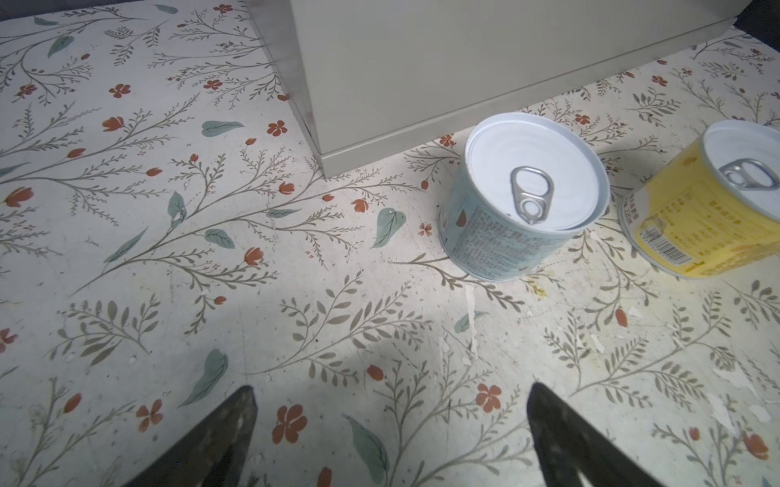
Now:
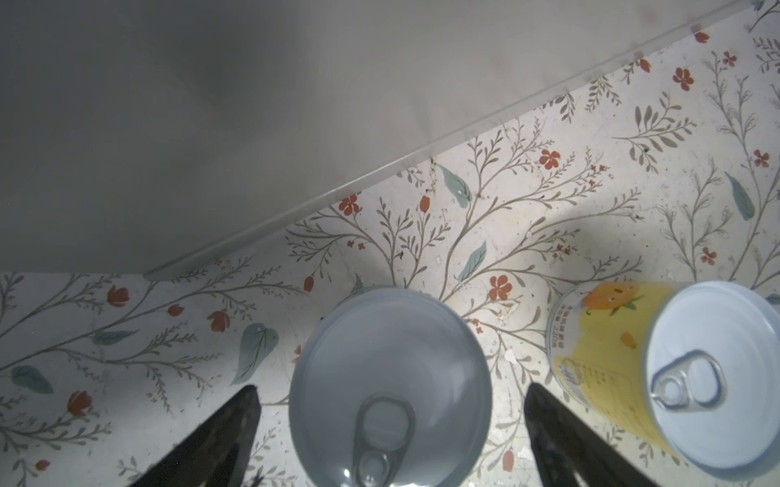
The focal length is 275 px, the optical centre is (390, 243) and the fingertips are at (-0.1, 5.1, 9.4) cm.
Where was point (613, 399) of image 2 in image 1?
[696, 212]
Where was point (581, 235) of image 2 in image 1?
[623, 160]
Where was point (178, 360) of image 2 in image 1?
[330, 229]
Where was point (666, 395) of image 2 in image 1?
[734, 181]
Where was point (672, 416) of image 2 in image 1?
[748, 192]
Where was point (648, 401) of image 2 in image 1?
[725, 183]
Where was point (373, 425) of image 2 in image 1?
[523, 182]
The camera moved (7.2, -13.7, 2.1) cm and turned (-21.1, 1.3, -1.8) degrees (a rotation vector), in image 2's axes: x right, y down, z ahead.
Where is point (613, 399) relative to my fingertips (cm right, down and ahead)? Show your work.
Same point in image 1: (696, 212)
Lens distortion: small
Without the rotation = (696, 212) rotated by (21.1, -1.3, 1.8) degrees = (717, 113)
Disparity in y = 113 − 399 = -286 px
Pixels from centre = 113 − 243 = -130 px
Depth = (focal length × move down − pixels from centre × move ahead) / disparity = (275 × (-13.7) − (-130) × 2.1) / (-286) = (-3767.5 − (-273)) / (-286) = -3494.5 / (-286) = 12.2 cm
Right of the camera ≈ 9.9 cm
Down from the camera ≈ 6.5 cm
From the fingertips = (right, down, depth) − fingertips = (9.9, 6.5, 12.2) − (-0.1, 5.1, 9.4) = (10.0, 1.4, 2.8) cm
Would closing now pinch that exact spot? no
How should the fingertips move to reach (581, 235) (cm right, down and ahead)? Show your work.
Same point in image 1: (623, 160)
Lens distortion: small
Without the rotation = (623, 160) rotated by (21.1, -1.3, 1.8) degrees = (663, 42)
Disparity in y = 42 − 235 = -193 px
Pixels from centre = 42 − 243 = -201 px
Depth = (focal length × move down − pixels from centre × move ahead) / disparity = (275 × (-13.7) − (-201) × 2.1) / (-193) = (-3767.5 − (-422.1)) / (-193) = -3345.4 / (-193) = 17.3 cm
Right of the camera = (x − centre x) × depth / focal length = (581 − 390) × 17.3 / 275 = 12.0 cm
Down from the camera = (y − centre y) × depth / focal length = (235 − 243) × 17.3 / 275 = -0.5 cm
From the fingertips = (right, down, depth) − fingertips = (12.0, -0.5, 17.3) − (-0.1, 5.1, 9.4) = (12.1, -5.6, 7.9) cm
Would closing now pinch that exact spot? no
